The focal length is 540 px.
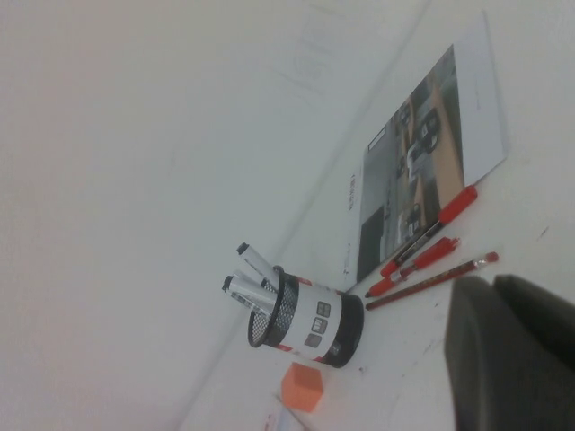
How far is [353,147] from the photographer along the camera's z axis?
83.1 cm

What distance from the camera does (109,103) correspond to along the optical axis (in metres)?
0.86

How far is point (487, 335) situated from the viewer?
91 millimetres

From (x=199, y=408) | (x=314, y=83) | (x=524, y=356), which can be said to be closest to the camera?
(x=524, y=356)

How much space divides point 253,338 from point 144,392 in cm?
59.1

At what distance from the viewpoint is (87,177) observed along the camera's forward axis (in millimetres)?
902

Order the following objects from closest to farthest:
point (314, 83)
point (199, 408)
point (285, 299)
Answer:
1. point (285, 299)
2. point (314, 83)
3. point (199, 408)

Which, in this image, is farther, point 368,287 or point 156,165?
point 156,165

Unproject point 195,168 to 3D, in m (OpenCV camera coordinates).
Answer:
(-0.142, -0.089, 0.908)

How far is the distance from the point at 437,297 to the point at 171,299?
64.0cm

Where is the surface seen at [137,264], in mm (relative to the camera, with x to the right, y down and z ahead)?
(-256, 77, 972)

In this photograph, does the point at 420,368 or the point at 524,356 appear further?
the point at 420,368

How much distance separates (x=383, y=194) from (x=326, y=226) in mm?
170

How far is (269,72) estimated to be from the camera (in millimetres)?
852

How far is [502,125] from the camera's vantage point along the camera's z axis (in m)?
0.47

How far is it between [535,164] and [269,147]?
538mm

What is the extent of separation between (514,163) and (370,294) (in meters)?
0.21

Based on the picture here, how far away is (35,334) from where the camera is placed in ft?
3.32

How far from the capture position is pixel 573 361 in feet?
0.28

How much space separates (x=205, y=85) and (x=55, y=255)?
1.310ft

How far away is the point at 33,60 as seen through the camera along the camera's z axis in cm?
82.8

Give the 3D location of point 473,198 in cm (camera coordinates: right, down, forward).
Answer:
(16.7, -2.0, 47.3)

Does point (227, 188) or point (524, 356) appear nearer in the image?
point (524, 356)
